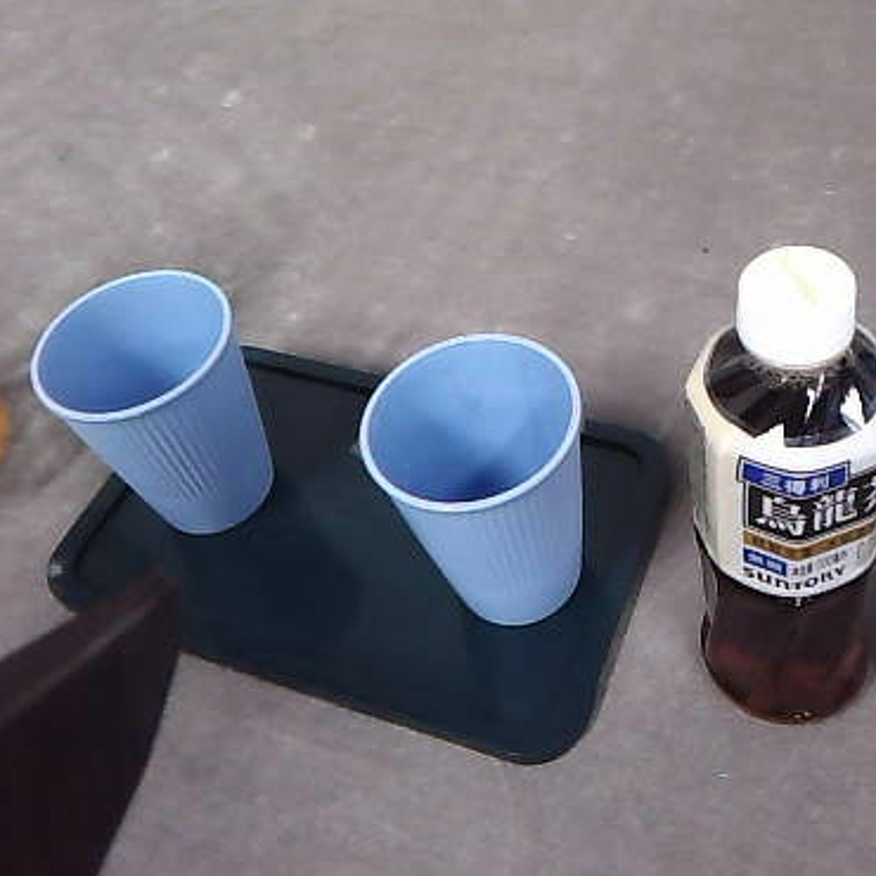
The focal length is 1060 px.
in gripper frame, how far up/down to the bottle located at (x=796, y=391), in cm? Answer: 4.4 cm down
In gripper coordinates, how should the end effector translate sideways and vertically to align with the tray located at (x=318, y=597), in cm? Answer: 9.0 cm left and 20.1 cm down
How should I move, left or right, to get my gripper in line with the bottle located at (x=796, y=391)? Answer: right
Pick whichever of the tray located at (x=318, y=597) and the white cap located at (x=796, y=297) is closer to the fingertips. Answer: the white cap
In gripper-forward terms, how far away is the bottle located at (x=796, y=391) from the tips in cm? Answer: 16.1 cm
